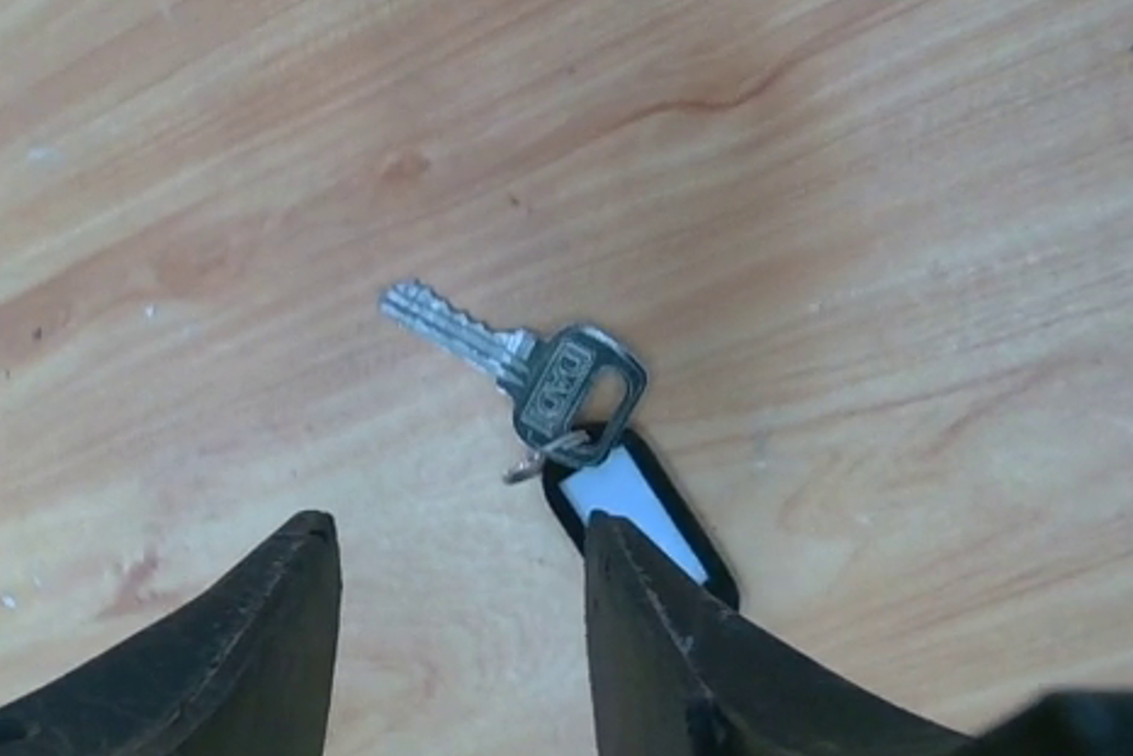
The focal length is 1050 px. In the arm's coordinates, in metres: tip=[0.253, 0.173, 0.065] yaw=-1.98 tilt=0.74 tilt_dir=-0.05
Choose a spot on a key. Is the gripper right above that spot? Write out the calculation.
Key: at (548, 370)
Spot straight below the gripper: (520, 457)
Offset right in the image ≈ 0.006 m
Offset up in the image ≈ 0.017 m
Image right, in the arm's axes = (cos(yaw), sin(yaw)) = (cos(-1.98), sin(-1.98)) = (-0.398, -0.917)
Image up, in the arm's axes = (-sin(yaw), cos(yaw)) = (0.917, -0.398)
Move = offset right × image right + offset up × image up = 0.006 × (-0.398, -0.917) + 0.017 × (0.917, -0.398) = (0.013, -0.012) m
Target = tip + move = (0.253, 0.173) + (0.013, -0.012) = (0.266, 0.161) m
Length of the move = √(0.013² + (-0.012)²) = 0.018 m
Lined up (within 0.02 m)? 0.018 < 0.02, so yes
